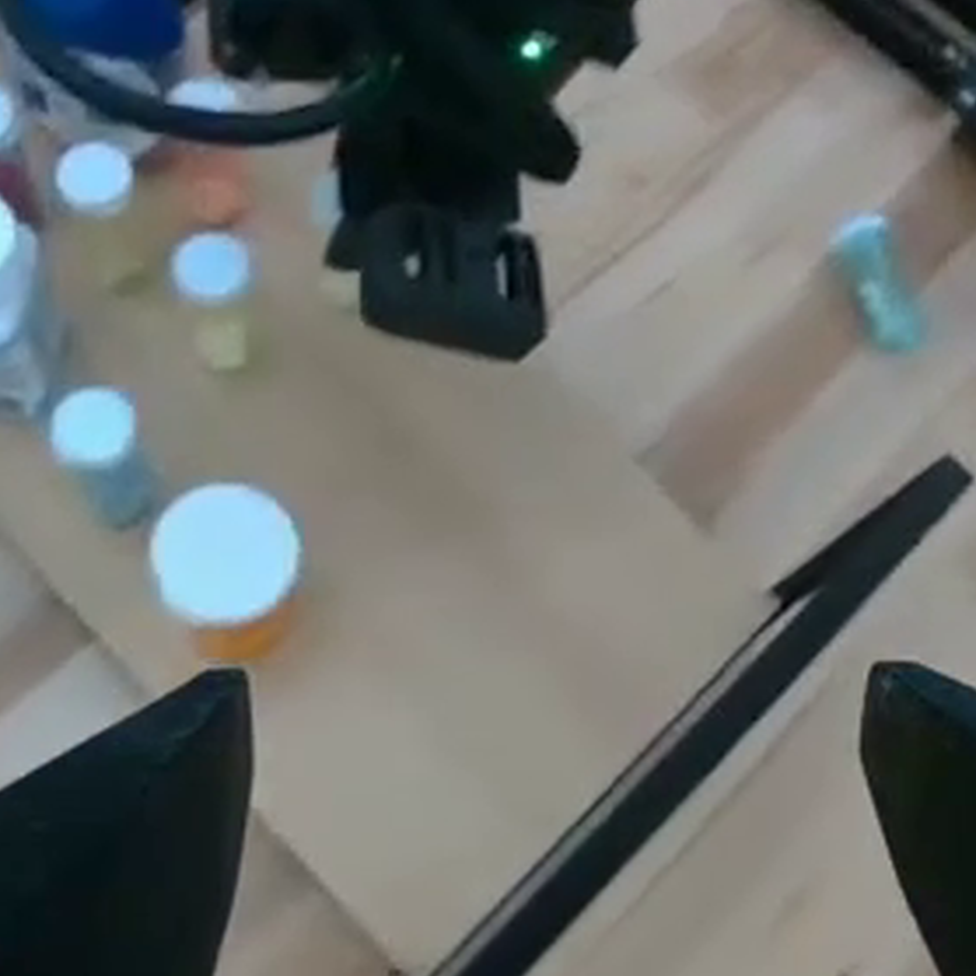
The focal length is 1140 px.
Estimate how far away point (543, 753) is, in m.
0.408
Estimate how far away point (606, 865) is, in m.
0.262
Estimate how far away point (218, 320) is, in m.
0.446
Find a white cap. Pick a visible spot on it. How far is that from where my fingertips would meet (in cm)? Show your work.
Where the fingertips would meet: pixel (561, 720), depth ≈ 11.0 cm
White cap: pixel (222, 543), depth ≈ 35.1 cm
Ahead = object depth - fingertip depth = 35.1 - 11.0 = 24.1 cm
Right of the fingertips ≈ -8.2 cm
Down from the fingertips ≈ -1.2 cm
Total distance = sqrt(ahead^2 + right^2 + down^2) = sqrt(24.1^2 + (-8.2)^2 + (-1.2)^2) = 25.5 cm
